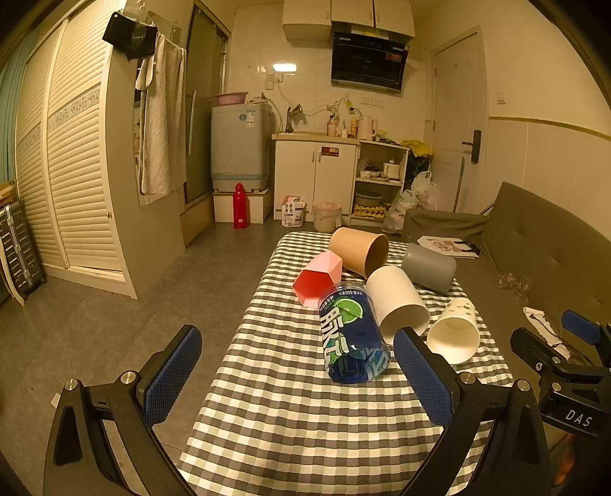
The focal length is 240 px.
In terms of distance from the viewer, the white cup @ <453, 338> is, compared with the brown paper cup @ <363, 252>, closer.
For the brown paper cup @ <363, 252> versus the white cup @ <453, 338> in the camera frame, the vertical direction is up.
